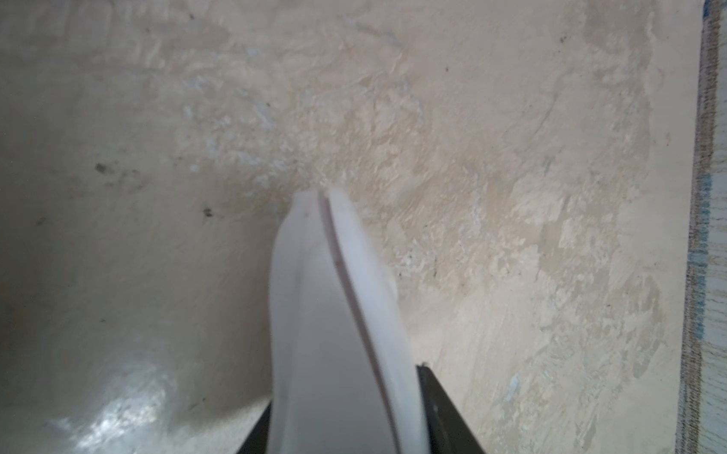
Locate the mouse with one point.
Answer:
[333, 301]

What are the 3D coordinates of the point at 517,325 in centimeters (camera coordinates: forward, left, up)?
(16.4, -8.6, -5.2)

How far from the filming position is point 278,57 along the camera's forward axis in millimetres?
100

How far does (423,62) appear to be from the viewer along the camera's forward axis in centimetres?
12.3

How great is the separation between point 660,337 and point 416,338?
0.246m

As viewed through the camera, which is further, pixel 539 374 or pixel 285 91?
pixel 539 374

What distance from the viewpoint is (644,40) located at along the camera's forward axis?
19.3cm

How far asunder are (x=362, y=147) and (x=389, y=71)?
3.1cm

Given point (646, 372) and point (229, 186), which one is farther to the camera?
point (646, 372)

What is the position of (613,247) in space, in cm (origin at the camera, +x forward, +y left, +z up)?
(19.8, -17.1, -1.3)

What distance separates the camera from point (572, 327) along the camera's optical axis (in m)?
0.186

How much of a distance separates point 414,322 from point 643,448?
10.51 inches

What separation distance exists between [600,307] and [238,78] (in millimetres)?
247

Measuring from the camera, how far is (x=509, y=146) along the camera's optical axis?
0.489ft

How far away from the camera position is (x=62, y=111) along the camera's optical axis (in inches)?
3.09

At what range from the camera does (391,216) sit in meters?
0.124

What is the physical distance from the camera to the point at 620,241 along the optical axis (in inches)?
7.91

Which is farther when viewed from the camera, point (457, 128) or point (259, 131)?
point (457, 128)
